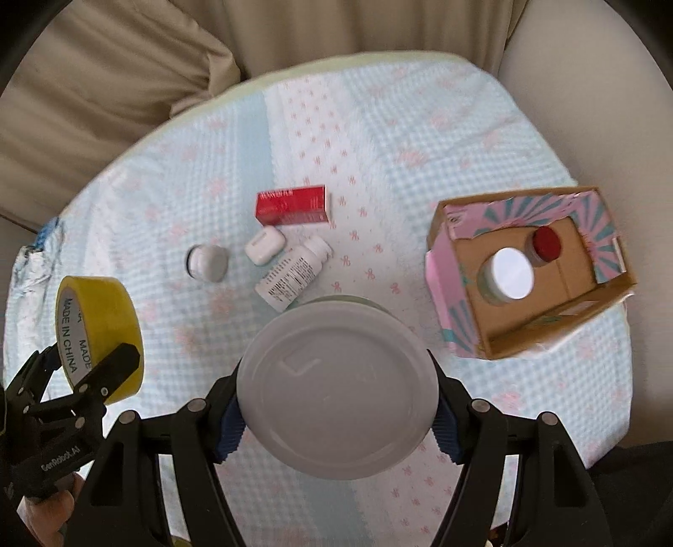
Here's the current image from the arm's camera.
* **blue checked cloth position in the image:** <379, 139>
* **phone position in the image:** Not visible.
